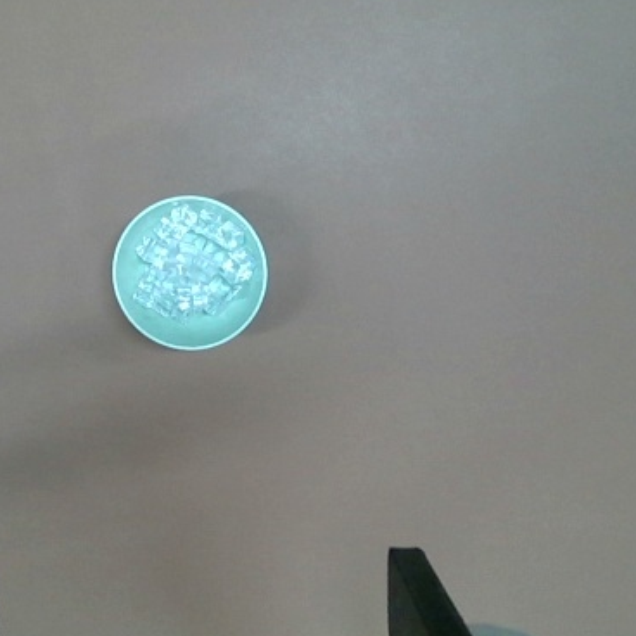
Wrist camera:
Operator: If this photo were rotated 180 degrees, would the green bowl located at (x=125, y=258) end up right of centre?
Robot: yes
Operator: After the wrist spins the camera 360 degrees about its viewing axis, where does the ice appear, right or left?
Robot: left
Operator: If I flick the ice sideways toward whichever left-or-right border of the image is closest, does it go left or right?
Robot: left
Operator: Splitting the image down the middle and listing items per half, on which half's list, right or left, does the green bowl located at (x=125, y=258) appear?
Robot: left
